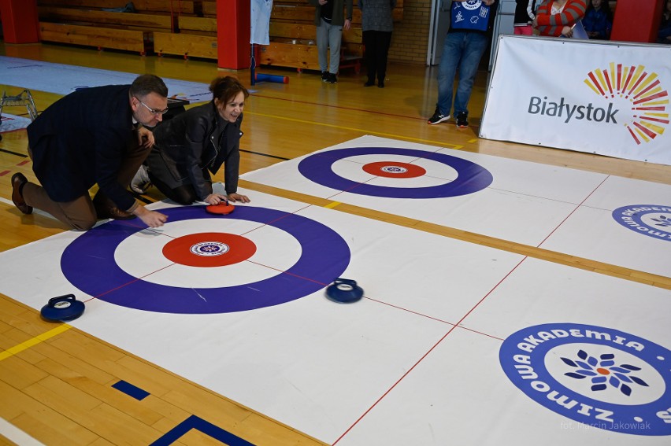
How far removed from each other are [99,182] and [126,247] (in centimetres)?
46

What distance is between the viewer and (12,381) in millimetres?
2586

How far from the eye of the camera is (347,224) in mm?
4414

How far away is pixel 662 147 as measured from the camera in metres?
6.28

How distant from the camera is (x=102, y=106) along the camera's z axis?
364 centimetres

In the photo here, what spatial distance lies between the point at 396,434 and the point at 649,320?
1709 mm

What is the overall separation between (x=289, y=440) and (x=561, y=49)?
559 centimetres

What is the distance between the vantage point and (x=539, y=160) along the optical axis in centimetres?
631

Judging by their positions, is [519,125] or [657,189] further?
[519,125]

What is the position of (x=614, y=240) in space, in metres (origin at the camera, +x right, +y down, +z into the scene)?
(1.93, 0.12, 4.36)

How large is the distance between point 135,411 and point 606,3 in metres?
10.5

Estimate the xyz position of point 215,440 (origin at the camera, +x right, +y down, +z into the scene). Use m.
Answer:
(-0.44, 0.80, 2.30)

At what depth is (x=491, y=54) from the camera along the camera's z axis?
12.1 m

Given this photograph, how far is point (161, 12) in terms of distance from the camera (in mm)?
14672

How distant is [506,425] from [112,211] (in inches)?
119

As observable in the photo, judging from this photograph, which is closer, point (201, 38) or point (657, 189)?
point (657, 189)

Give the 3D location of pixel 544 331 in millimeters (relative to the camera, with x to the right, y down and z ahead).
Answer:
(1033, 537, 3107)

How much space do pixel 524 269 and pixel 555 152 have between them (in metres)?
3.25

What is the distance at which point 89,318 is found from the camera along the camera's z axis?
3.07 m

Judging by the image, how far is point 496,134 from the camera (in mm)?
7066

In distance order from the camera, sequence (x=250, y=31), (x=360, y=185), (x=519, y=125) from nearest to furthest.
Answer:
(x=360, y=185)
(x=519, y=125)
(x=250, y=31)

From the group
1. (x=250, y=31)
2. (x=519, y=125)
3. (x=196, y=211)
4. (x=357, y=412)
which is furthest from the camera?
(x=250, y=31)

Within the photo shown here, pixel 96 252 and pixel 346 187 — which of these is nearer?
pixel 96 252
